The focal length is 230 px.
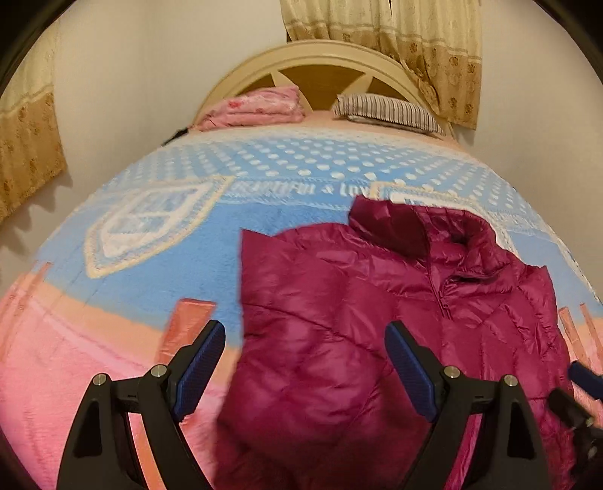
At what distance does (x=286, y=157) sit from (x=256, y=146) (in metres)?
0.16

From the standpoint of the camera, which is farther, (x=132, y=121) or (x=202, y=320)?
(x=132, y=121)

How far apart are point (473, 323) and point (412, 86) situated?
1.58 metres

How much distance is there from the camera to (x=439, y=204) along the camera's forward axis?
41.7 cm

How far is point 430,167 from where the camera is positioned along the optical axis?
57.8 centimetres

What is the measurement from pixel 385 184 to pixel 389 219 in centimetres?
25.3

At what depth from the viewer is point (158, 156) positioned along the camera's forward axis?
0.72 metres

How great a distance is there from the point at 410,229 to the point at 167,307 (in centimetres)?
28.8

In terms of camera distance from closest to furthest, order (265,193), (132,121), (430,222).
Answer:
(430,222) → (265,193) → (132,121)

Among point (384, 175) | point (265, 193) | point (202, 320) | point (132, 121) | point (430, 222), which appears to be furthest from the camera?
point (132, 121)

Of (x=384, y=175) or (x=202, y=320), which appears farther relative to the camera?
(x=384, y=175)

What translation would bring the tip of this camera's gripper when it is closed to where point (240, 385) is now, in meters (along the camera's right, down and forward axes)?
(-0.045, 0.057, 0.015)

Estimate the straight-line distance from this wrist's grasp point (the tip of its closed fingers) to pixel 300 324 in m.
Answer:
0.04

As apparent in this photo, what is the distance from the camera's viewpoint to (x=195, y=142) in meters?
0.82

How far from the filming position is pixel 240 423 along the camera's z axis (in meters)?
0.13

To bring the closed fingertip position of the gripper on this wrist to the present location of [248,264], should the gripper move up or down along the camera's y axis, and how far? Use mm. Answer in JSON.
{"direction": "up", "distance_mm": 30}

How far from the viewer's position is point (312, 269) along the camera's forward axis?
7.84 inches

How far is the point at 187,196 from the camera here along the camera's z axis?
427 mm

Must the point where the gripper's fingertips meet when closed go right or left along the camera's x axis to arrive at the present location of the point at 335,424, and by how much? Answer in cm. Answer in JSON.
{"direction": "right", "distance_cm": 2.1}

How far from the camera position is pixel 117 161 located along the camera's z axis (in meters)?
1.20

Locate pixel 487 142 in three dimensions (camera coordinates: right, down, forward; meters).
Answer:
(1.423, -0.905, 1.203)

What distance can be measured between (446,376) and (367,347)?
0.339 ft

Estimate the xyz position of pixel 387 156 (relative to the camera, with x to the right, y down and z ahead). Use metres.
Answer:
(0.251, -0.308, 0.618)

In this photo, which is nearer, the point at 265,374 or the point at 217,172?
the point at 265,374

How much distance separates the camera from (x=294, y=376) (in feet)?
0.48

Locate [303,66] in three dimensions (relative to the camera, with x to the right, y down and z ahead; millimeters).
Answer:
(-4, -1238, 1110)

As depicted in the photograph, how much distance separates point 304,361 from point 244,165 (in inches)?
20.52
